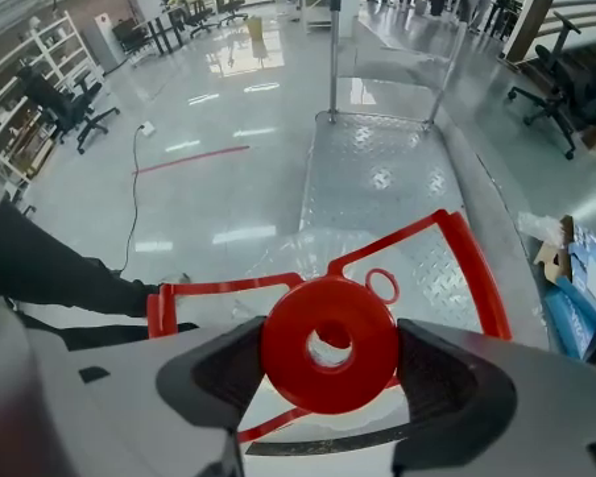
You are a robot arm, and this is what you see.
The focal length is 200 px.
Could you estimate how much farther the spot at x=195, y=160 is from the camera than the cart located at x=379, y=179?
The camera's distance to the spot at x=195, y=160 is greater than its distance to the cart located at x=379, y=179 by 44.8 centimetres.
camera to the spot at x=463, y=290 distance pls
The spot at x=463, y=290 is at a depth of 49.0 centimetres.
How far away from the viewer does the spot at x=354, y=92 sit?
Relative to the camera, the spot at x=354, y=92 sits at a depth of 115.3 centimetres.
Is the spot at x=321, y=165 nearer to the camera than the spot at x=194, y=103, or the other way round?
In the comparison between the spot at x=194, y=103 and the spot at x=321, y=165, the closer to the camera is the spot at x=321, y=165.
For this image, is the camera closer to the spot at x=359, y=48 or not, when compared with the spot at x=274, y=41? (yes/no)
yes
